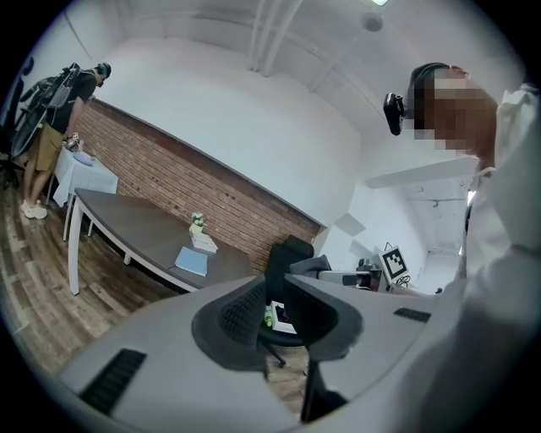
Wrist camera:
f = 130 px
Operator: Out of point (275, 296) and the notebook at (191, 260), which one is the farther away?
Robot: point (275, 296)
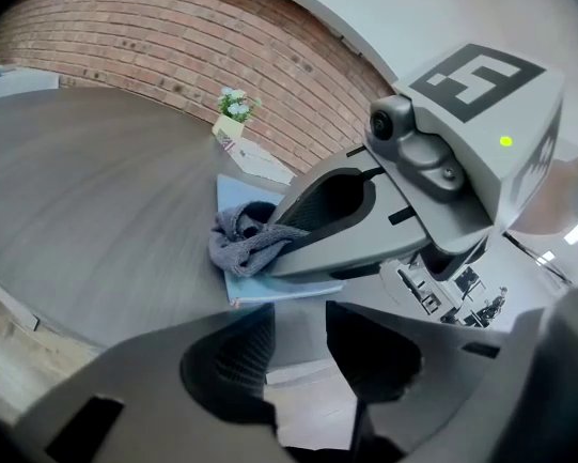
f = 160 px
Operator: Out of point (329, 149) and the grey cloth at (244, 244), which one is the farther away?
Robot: point (329, 149)
